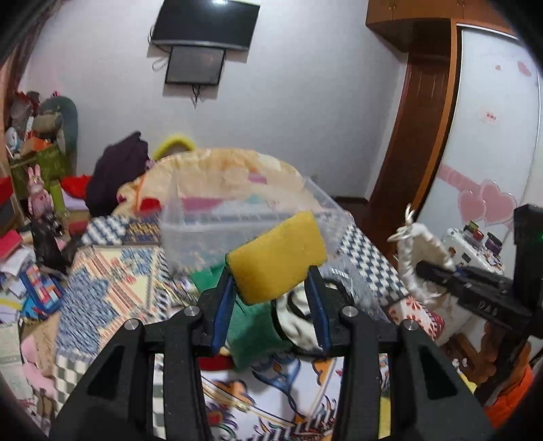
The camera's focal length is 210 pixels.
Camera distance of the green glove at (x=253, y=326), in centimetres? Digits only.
16.1
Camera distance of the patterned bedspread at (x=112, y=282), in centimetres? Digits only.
19.9
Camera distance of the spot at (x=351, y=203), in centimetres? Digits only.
235.4
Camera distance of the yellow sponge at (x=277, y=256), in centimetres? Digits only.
10.9
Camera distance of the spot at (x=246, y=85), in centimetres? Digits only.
135.1
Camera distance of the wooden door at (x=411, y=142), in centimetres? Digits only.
173.0
